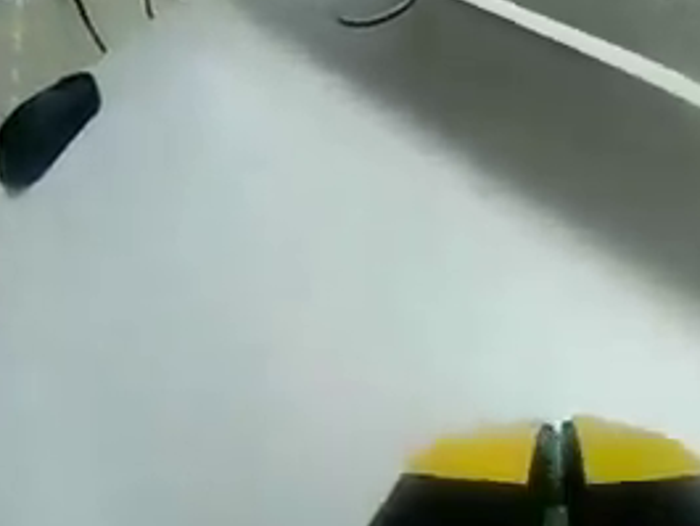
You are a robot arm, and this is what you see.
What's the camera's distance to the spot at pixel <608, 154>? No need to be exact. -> ~0.19 metres.
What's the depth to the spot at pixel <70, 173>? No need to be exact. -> ~0.33 metres.
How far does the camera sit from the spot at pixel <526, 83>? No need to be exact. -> ~0.23 metres.
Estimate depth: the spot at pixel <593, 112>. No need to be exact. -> ~0.21 metres.
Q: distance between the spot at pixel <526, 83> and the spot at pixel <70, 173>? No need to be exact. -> ~0.29 metres.
